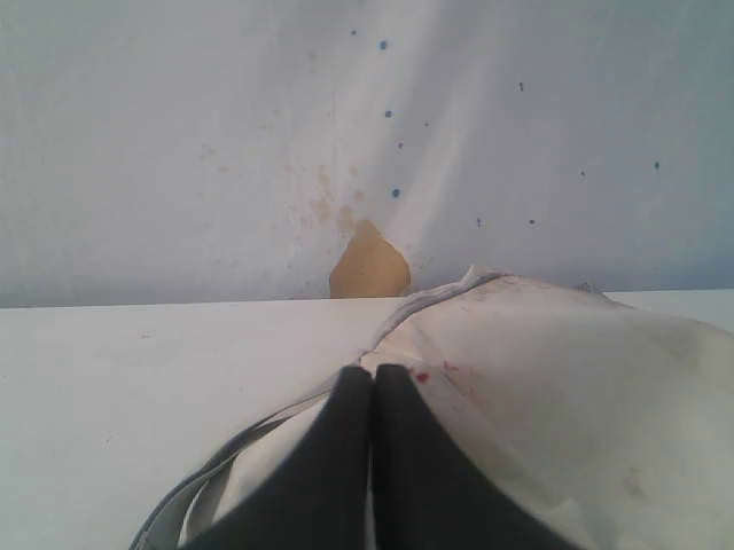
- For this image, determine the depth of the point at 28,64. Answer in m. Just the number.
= 0.687
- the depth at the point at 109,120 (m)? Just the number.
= 0.715
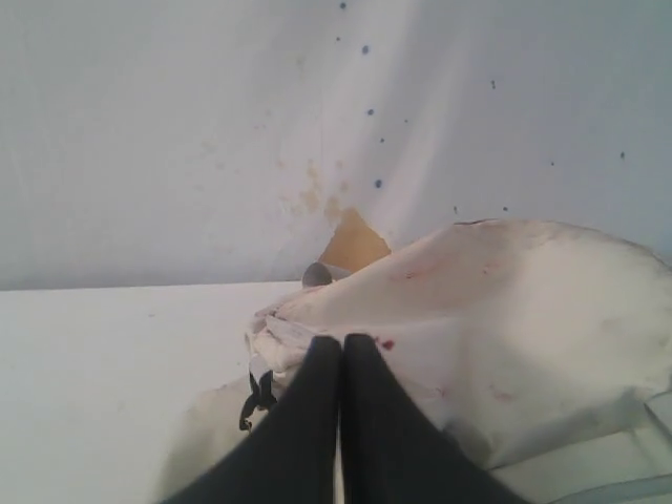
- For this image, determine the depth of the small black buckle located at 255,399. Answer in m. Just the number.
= 0.365
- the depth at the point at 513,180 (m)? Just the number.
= 0.748
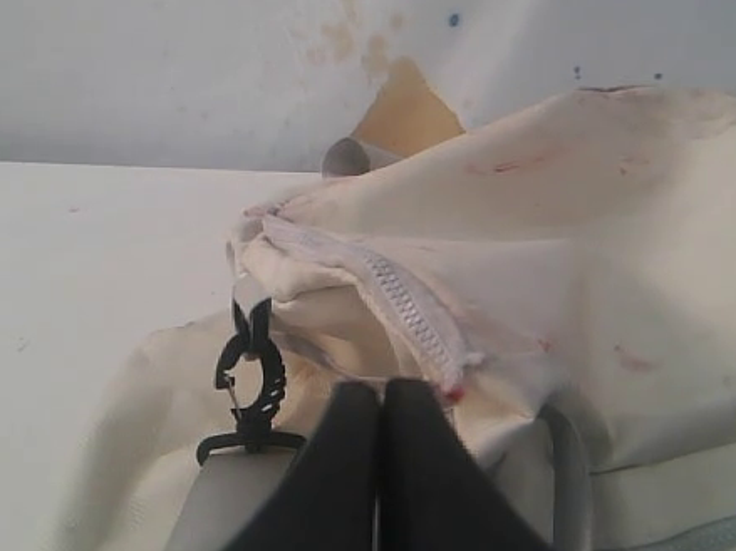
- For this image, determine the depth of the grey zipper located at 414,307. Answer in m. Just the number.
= 0.282
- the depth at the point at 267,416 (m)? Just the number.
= 0.370
